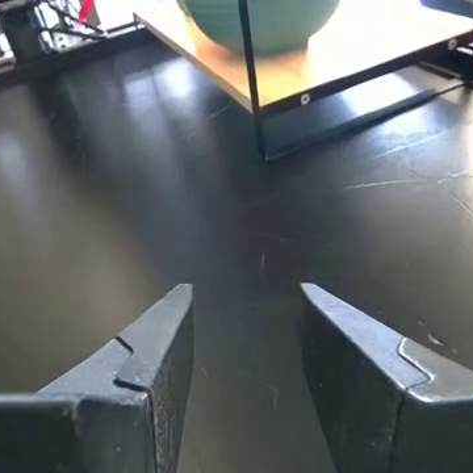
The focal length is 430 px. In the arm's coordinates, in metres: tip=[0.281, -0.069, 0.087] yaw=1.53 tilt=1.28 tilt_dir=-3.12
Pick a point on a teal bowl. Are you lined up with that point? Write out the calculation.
Teal bowl: at (288, 20)
Where the gripper would land if lowered vertically: (291, 467)
Offset right in the picture ≈ 0.044 m
Offset up in the picture ≈ 0.284 m
Picture right, in the arm's axes = (cos(yaw), sin(yaw)) = (cos(1.53), sin(1.53)) = (0.041, 0.999)
Picture up, in the arm's axes = (-sin(yaw), cos(yaw)) = (-0.999, 0.041)
Move = offset right * picture right + offset up * picture up = 0.044 * (0.041, 0.999) + 0.284 * (-0.999, 0.041) = (-0.282, 0.056) m
Goal = tip + move = (0.281, -0.069) + (-0.282, 0.056) = (-0.001, -0.013) m
Length of the move = sqrt((-0.282)^2 + 0.056^2) = 0.288 m
Lined up (within 0.02 m)? 0.288 >= 0.02, so no
